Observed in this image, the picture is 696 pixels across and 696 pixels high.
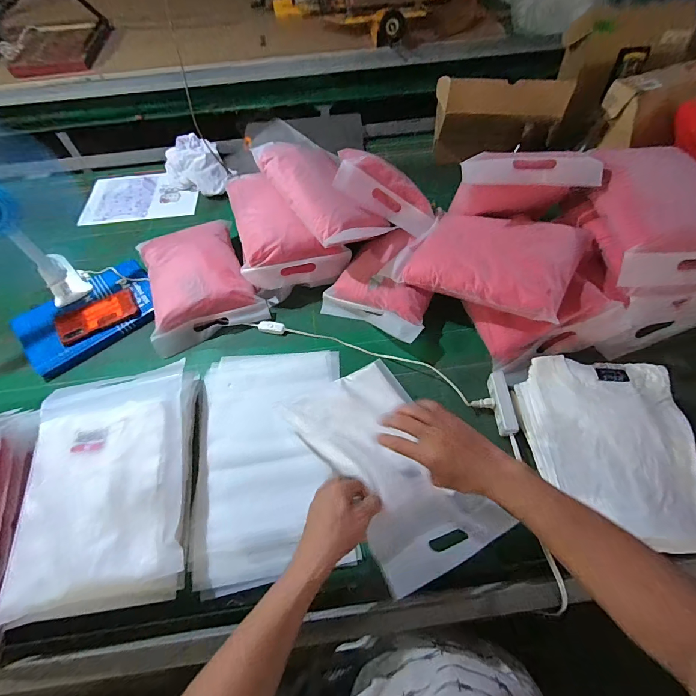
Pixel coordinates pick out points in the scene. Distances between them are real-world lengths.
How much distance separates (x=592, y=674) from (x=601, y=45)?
1.530m

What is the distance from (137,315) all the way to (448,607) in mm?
817

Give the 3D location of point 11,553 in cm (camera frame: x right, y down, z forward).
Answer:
(-48.6, 29.7, 50.8)

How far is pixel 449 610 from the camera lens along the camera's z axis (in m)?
0.519

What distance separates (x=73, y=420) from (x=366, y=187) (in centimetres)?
69.6

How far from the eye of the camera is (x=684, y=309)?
638 mm

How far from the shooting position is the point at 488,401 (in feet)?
2.117

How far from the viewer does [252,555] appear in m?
0.568

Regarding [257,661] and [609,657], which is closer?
[257,661]

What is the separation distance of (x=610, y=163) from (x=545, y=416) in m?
0.477

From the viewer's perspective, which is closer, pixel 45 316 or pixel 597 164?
pixel 597 164

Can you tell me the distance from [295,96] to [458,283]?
1502 mm

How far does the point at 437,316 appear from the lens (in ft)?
2.506

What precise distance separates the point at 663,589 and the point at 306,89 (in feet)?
6.486

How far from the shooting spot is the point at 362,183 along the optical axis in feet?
2.369

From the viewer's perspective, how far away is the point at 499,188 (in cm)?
66.5

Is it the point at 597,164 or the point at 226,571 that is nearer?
the point at 226,571

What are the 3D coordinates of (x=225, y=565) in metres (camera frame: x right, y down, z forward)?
(-0.191, 0.339, 0.548)

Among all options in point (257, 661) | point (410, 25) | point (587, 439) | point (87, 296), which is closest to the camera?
point (257, 661)

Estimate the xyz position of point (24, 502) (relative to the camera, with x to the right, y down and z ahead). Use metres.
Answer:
(-0.497, 0.237, 0.542)

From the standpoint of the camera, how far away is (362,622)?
20.18 inches

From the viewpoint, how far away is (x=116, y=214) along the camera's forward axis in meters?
1.033

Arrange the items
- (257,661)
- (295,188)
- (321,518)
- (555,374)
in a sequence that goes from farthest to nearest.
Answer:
(295,188) → (555,374) → (321,518) → (257,661)
